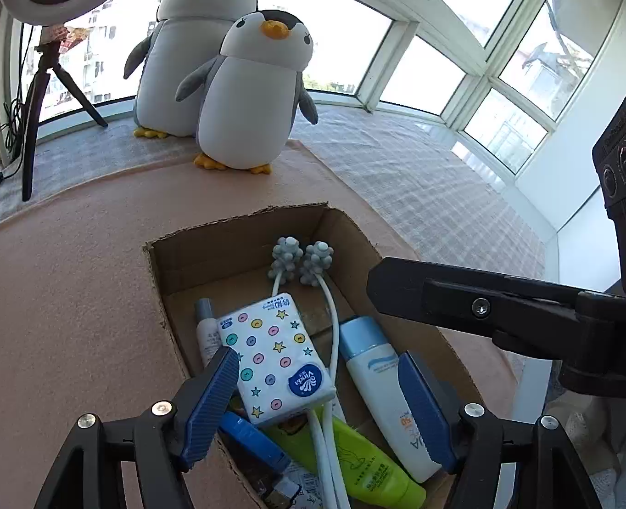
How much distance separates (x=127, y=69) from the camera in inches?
11.39

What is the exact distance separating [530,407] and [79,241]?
582mm

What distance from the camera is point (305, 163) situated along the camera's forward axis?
16.63 inches

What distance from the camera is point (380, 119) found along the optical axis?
2.536 ft

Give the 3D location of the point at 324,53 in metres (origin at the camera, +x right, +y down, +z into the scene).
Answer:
(0.027, -0.521, 0.593)

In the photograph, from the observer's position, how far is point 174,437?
0.202 feet

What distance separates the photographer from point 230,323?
17.6cm

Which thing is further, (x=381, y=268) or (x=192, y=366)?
(x=192, y=366)

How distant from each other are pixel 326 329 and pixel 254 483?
0.14 m

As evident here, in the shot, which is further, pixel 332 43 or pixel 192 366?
pixel 332 43

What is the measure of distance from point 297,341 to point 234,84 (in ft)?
0.89

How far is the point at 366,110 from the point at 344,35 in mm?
265

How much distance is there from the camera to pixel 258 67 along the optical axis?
0.832 feet

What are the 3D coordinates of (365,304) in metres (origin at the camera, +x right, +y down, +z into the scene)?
(0.047, 0.045, 0.250)

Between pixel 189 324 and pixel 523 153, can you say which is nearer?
pixel 189 324

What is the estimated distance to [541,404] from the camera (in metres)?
0.27

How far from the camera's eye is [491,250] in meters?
0.48
